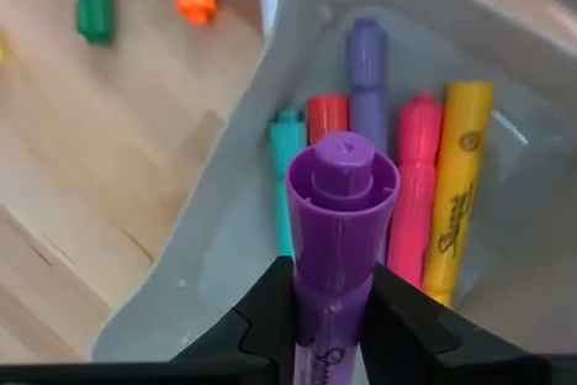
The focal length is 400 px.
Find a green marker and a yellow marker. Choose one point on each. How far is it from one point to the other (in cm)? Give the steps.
Green marker: at (102, 15), depth ≈ 19.1 cm
Yellow marker: at (470, 94), depth ≈ 16.0 cm
Difference across the image ≈ 16.9 cm
Depth difference = 19.1 - 16.0 = 3.1 cm
Total distance = √(difference across the image² + depth difference²) = √(16.9² + 3.1²) = 17.2 cm
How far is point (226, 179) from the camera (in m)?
0.182
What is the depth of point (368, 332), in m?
0.090
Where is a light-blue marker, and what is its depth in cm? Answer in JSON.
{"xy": [289, 130], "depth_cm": 18.2}
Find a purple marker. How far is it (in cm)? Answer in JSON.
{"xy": [343, 179], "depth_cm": 6.5}
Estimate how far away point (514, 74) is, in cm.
16.7
